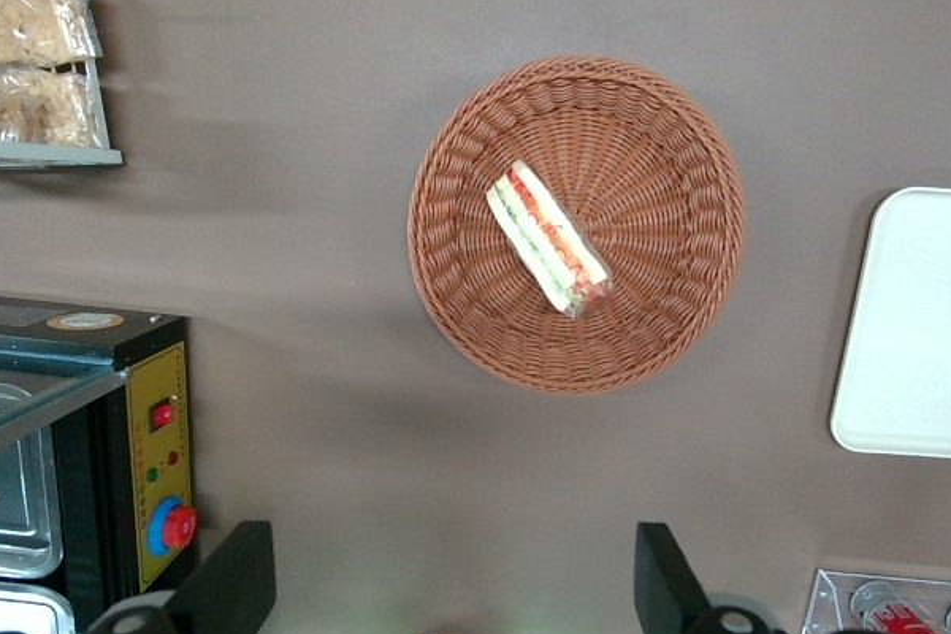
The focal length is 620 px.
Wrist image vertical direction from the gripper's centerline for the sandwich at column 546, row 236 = up
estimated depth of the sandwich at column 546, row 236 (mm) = 502
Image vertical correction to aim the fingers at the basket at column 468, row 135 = up
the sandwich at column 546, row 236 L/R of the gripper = right
